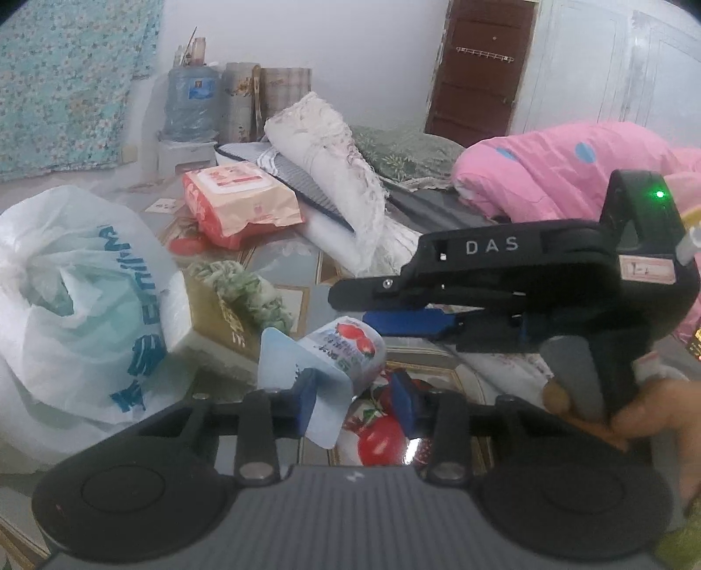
Compare the depth of the spot at (235,366) and the spot at (189,133); which is closer to the camera?
the spot at (235,366)
distance camera the spot at (275,48)
Round it.
145 centimetres
Give me the direct distance from the spot at (318,456) to the spot at (544,244). Round it.
16 centimetres
Find the depth of the spot at (402,448). Round it.
19 centimetres
how far away is the spot at (544,244) from the camera in this shot
Round it.
10 centimetres
Can you tell how far the spot at (506,115) is from the camera? Round it.
204 centimetres
I'm wondering how far the spot at (235,366) is from the spot at (506,115). Round it.
267 centimetres
Range to the spot at (318,456)? Round it.
18 centimetres
